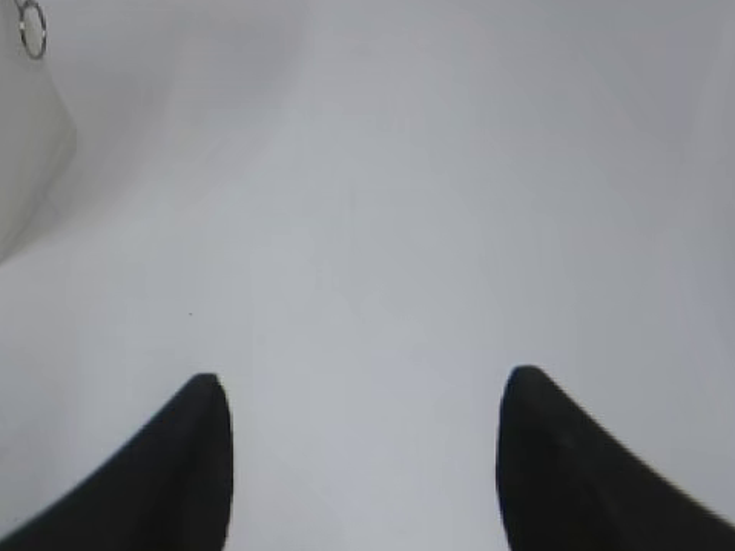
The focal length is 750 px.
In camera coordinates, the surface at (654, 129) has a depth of 46.1 cm.
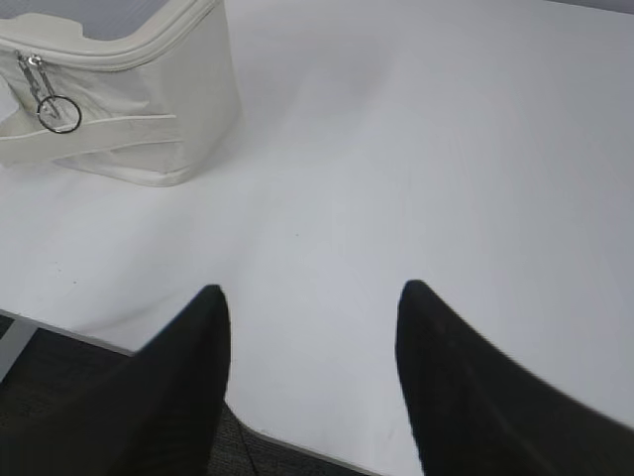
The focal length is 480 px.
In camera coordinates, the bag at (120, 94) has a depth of 36.0 cm.
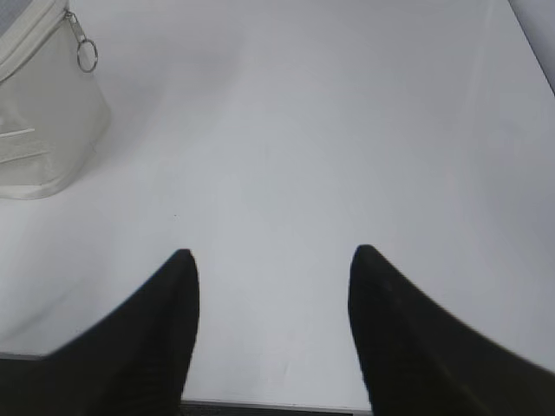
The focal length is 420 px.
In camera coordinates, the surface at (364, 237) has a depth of 37.6 cm.
